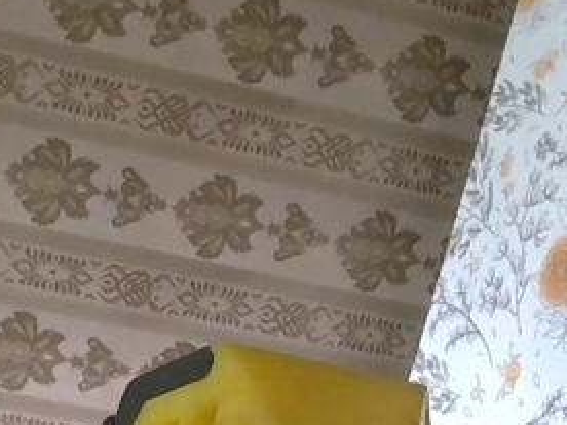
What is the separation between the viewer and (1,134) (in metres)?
0.60

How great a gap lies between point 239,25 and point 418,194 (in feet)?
0.65

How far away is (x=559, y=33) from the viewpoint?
53.0 cm

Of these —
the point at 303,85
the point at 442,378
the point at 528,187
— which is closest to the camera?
the point at 528,187

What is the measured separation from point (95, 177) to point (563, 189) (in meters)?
0.34

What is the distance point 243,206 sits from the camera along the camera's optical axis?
653 millimetres

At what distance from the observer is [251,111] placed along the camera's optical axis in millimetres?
645

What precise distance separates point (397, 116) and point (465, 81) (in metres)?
0.06

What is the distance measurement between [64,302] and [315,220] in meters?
0.21

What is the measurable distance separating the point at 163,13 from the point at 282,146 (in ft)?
0.45

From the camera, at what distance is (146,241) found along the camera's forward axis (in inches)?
25.14

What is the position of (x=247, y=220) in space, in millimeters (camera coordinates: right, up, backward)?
(-30, -7, -655)

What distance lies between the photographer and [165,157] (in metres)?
0.63

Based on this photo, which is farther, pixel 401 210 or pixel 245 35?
pixel 401 210

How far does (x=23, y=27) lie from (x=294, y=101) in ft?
0.71

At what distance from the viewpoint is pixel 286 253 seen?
2.184 ft

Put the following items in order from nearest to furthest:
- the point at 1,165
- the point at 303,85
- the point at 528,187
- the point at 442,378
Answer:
the point at 528,187, the point at 442,378, the point at 1,165, the point at 303,85

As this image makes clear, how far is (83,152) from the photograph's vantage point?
0.62 meters

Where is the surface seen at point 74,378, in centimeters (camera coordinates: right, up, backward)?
(-17.2, -13.7, -63.9)

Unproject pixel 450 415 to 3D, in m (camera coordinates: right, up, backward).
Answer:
(0.111, -0.136, -0.543)

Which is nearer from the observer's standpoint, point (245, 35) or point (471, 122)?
point (245, 35)

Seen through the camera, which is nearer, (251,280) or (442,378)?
(442,378)

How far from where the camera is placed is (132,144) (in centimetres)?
62.6
